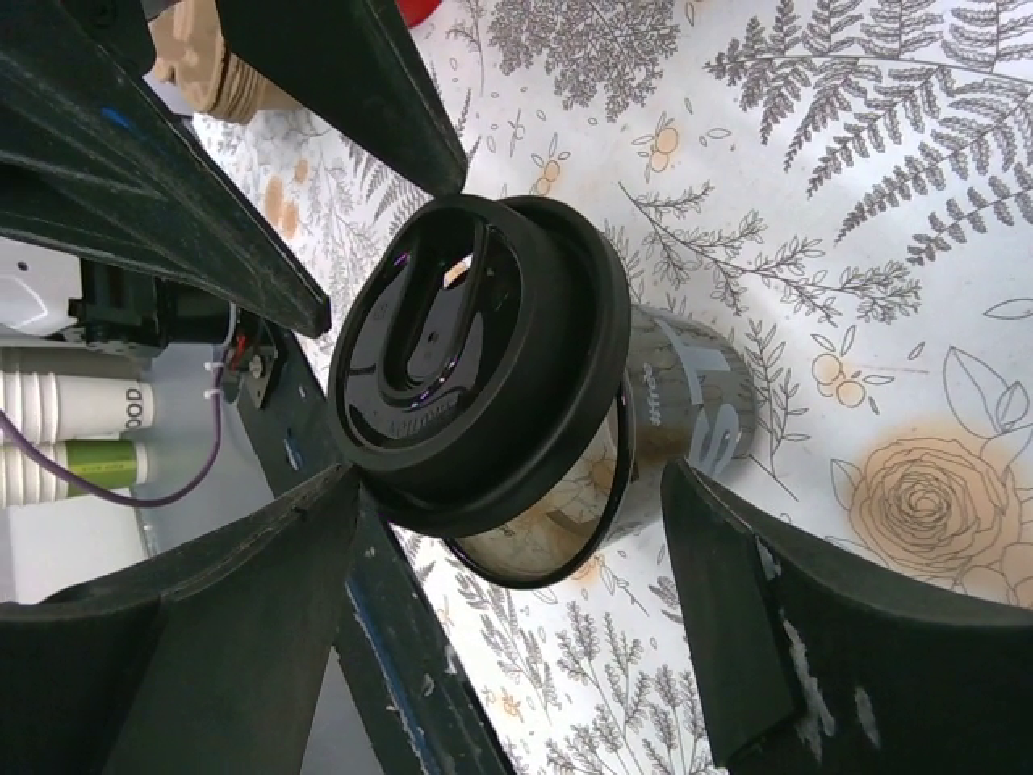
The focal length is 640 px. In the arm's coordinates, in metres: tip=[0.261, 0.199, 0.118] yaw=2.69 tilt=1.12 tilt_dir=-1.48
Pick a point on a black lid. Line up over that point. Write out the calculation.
Black lid: pixel (475, 380)
Going straight down, the gripper lands at: (511, 476)
Offset right in the picture ≈ 0.007 m (as if seen from straight overhead; perspective puts the point's pixel left of the landing spot)
Offset up in the picture ≈ 0.022 m
Picture right, in the arm's axes = (cos(yaw), sin(yaw)) = (cos(2.69), sin(2.69)) = (-0.900, 0.436)
Picture up, in the arm's axes = (-sin(yaw), cos(yaw)) = (-0.436, -0.900)
Move = offset right × picture right + offset up × picture up = 0.007 × (-0.900, 0.436) + 0.022 × (-0.436, -0.900) = (-0.016, -0.017) m
New position = tip + move = (0.261, 0.199) + (-0.016, -0.017) = (0.245, 0.182) m
Distance to move = √((-0.016)² + (-0.017)²) = 0.023 m
Lined up to begin with (within 0.02 m)? 0.023 ≥ 0.02, so no
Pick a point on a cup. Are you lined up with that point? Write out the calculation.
Cup: pixel (507, 396)
Going straight down, the gripper lands at: (511, 476)
Offset right in the picture ≈ 0.016 m
Offset up in the picture ≈ 0.018 m
Picture right, in the arm's axes = (cos(yaw), sin(yaw)) = (cos(2.69), sin(2.69)) = (-0.900, 0.436)
Picture up, in the arm's axes = (-sin(yaw), cos(yaw)) = (-0.436, -0.900)
Move = offset right × picture right + offset up × picture up = 0.016 × (-0.900, 0.436) + 0.018 × (-0.436, -0.900) = (-0.022, -0.009) m
New position = tip + move = (0.261, 0.199) + (-0.022, -0.009) = (0.239, 0.190) m
Distance to move = √((-0.022)² + (-0.009)²) = 0.024 m
Lined up (within 0.02 m)? 0.024 ≥ 0.02, so no
